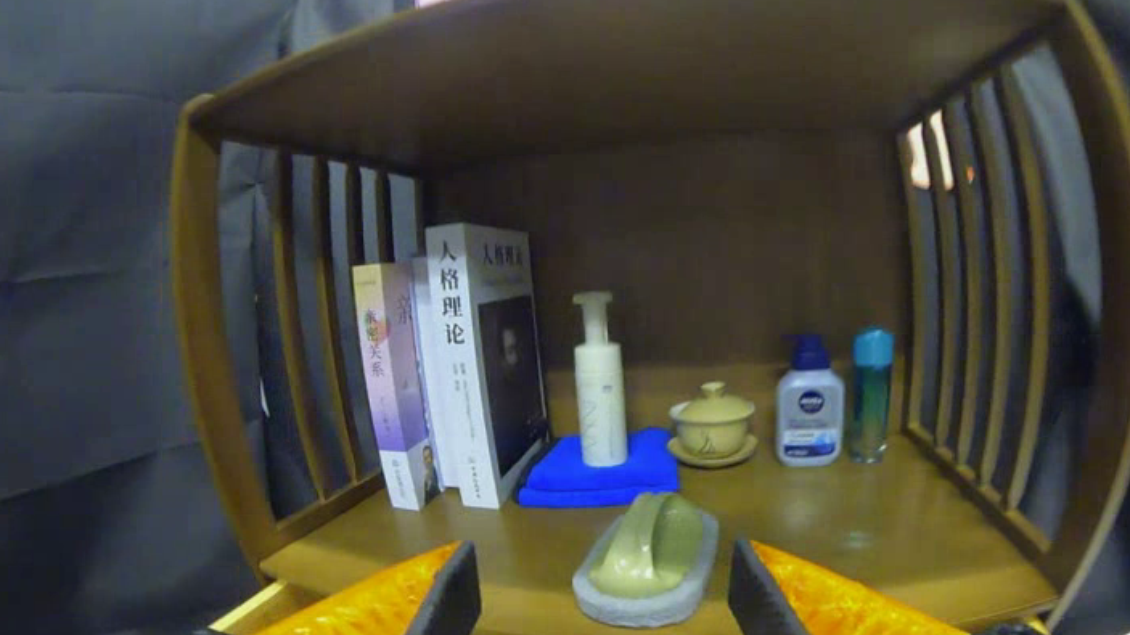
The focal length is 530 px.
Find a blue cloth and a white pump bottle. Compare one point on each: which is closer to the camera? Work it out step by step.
Blue cloth: at (568, 484), depth ~ 43.4 cm
White pump bottle: at (595, 359), depth ~ 48.0 cm
Depths: 43.4 < 48.0
Closer: blue cloth
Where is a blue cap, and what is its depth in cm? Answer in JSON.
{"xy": [875, 343], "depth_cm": 43.0}
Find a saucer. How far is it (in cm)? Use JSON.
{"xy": [674, 444], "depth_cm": 52.1}
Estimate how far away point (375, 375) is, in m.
0.409
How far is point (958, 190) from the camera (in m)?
0.337
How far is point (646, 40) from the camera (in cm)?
27.9
